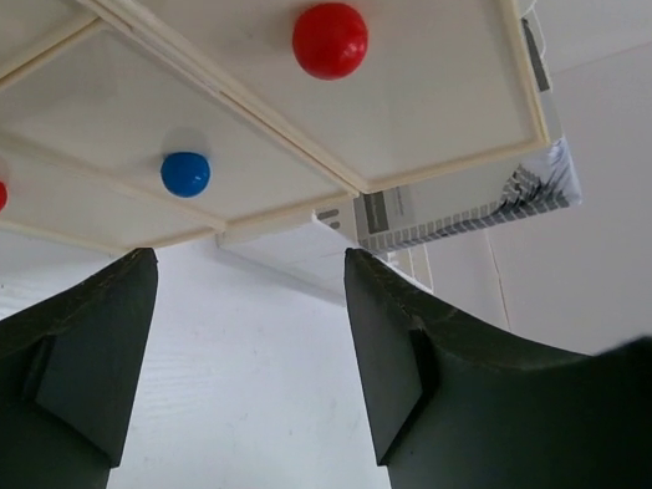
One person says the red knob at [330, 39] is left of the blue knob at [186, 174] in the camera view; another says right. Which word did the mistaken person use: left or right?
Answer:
left
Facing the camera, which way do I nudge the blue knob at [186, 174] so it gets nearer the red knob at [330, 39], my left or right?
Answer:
left
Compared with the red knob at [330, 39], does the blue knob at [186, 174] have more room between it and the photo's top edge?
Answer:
yes
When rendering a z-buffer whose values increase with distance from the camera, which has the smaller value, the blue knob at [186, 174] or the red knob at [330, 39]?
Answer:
the red knob
